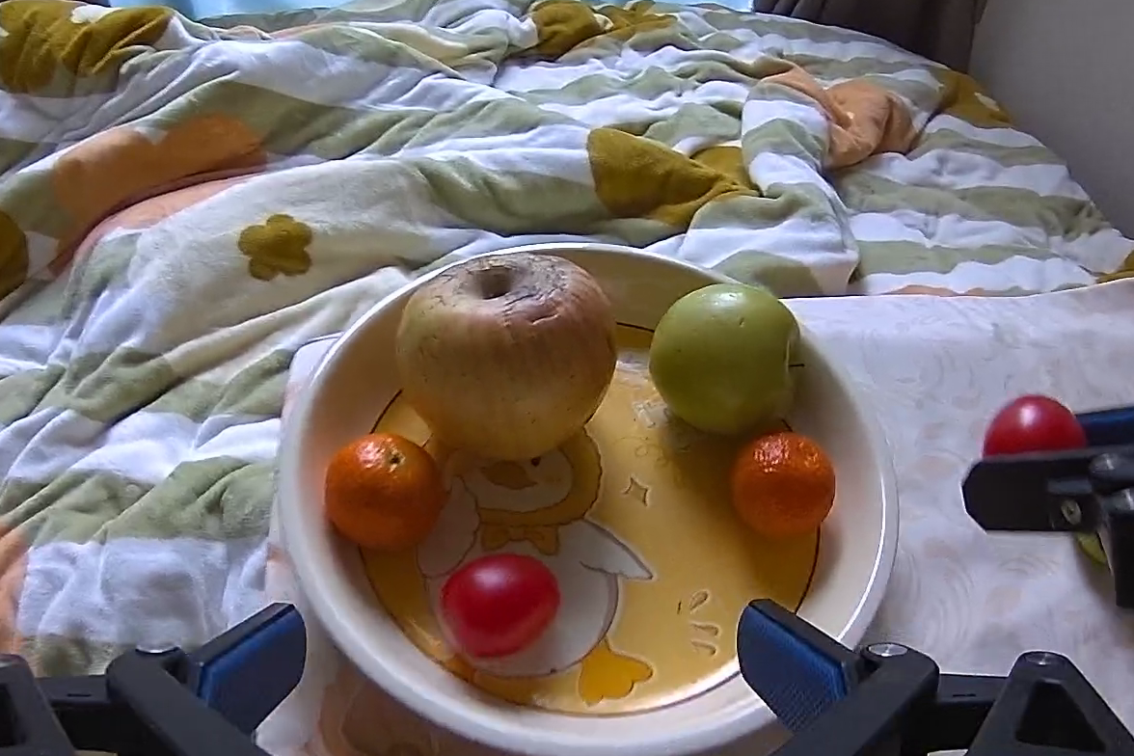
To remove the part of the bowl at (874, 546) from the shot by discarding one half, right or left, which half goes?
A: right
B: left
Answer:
A
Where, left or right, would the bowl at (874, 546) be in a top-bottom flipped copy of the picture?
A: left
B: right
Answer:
B
